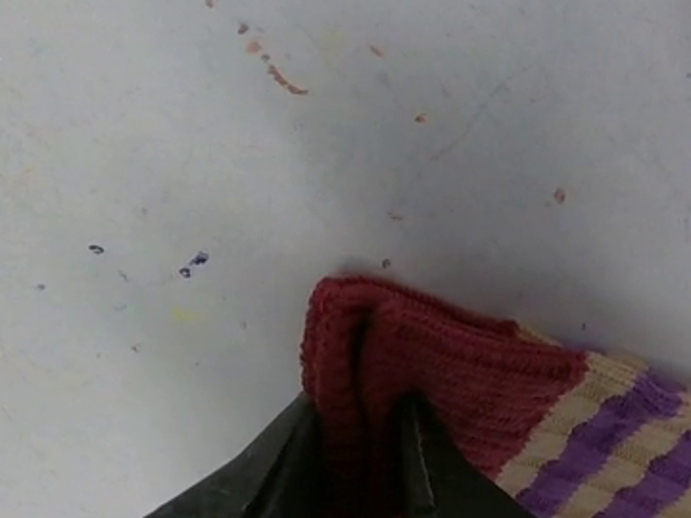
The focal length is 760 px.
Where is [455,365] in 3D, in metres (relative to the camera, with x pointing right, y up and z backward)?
(0.019, -0.018, -0.129)

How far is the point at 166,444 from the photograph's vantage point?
0.508ft

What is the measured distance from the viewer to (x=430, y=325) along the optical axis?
0.421 ft

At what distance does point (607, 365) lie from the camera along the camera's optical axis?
131mm

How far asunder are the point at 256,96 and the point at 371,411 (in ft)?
0.188

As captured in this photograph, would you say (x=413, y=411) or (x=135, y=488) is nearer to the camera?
(x=413, y=411)

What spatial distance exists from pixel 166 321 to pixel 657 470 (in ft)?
0.329

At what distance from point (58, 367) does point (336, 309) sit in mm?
57

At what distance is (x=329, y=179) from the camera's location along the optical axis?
0.123 metres

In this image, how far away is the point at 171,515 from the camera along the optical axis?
0.286ft

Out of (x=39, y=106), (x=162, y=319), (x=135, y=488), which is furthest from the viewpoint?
(x=135, y=488)

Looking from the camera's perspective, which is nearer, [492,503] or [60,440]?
[492,503]

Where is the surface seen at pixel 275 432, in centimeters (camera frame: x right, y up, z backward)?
(-1.1, -2.8, -12.1)

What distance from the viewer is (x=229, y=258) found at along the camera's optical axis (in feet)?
0.429

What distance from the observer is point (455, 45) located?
112 millimetres

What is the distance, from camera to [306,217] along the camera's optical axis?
0.416 feet

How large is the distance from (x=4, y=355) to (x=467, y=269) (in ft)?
0.283

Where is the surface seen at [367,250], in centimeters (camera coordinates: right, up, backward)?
(0.4, 0.1, -13.1)

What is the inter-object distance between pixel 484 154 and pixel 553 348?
0.127 feet

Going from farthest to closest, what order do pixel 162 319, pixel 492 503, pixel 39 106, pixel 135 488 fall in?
pixel 135 488 > pixel 162 319 > pixel 39 106 > pixel 492 503

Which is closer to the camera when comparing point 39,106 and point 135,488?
point 39,106

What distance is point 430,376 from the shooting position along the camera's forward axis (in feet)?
0.428

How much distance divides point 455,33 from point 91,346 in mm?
85
